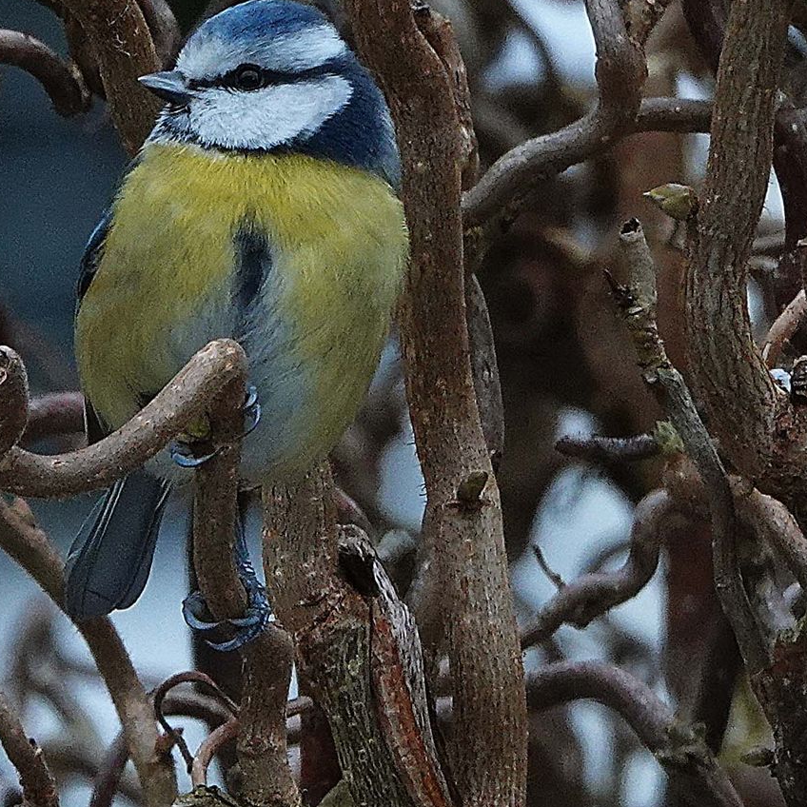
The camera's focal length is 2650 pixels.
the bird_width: 5.3 cm
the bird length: 10.7 cm
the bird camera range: 44.4 cm
